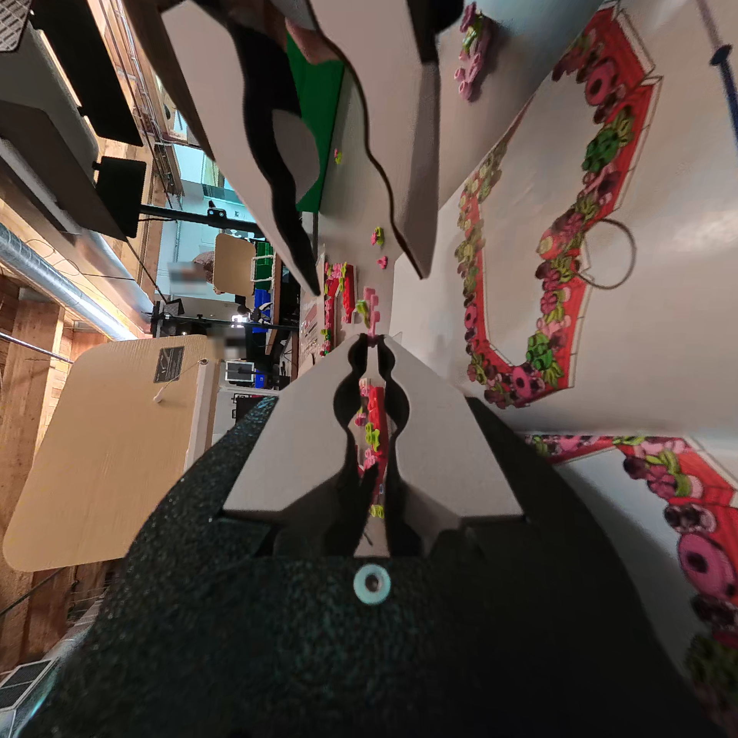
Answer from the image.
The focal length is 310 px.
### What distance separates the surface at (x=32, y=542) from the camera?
approx. 38.9 centimeters

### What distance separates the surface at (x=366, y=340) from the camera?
approx. 13.2 centimeters

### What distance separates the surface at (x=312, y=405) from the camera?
approx. 9.2 centimeters

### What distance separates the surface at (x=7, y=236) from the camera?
approx. 232.2 centimeters

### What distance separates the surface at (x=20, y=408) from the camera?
approx. 344.0 centimeters

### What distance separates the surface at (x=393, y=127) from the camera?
approx. 9.5 centimeters

